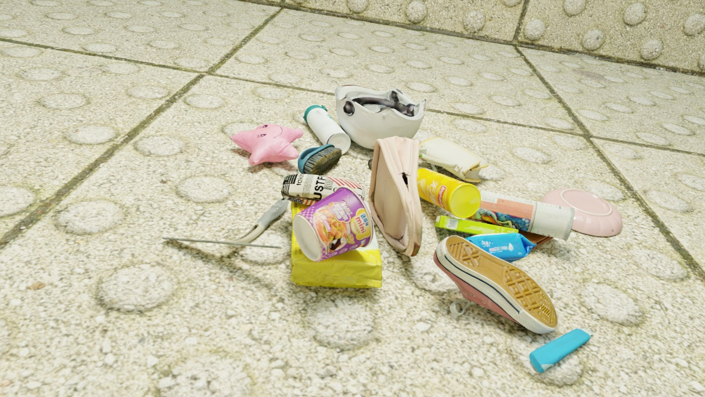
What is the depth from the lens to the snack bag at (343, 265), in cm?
93.9
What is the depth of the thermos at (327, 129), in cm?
139.6
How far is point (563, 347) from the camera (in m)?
0.813
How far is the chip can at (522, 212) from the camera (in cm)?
107.1
